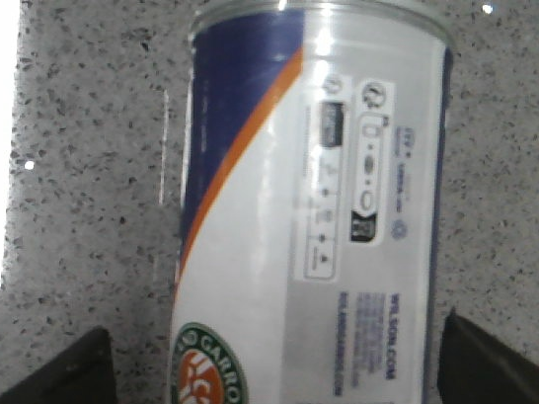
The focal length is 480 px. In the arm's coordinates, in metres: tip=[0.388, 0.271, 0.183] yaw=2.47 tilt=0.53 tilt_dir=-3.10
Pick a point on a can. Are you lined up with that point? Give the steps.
Can: pixel (314, 155)
Spot straight below the gripper: (280, 359)
Offset right in the image ≈ 0.001 m
Offset up in the image ≈ 0.047 m
Image right, in the arm's axes = (cos(yaw), sin(yaw)) = (cos(2.47), sin(2.47)) = (-0.783, 0.622)
Image up, in the arm's axes = (-sin(yaw), cos(yaw)) = (-0.622, -0.783)
Move = offset right · image right + offset up · image up = 0.001 · (-0.783, 0.622) + 0.047 · (-0.622, -0.783) = (-0.030, -0.036) m
Goal = tip + move = (0.388, 0.271) + (-0.030, -0.036) = (0.358, 0.235) m
Distance to move = √((-0.030)² + (-0.036)²) = 0.047 m
Lined up (within 0.02 m)? 0.047 ≥ 0.02, so no
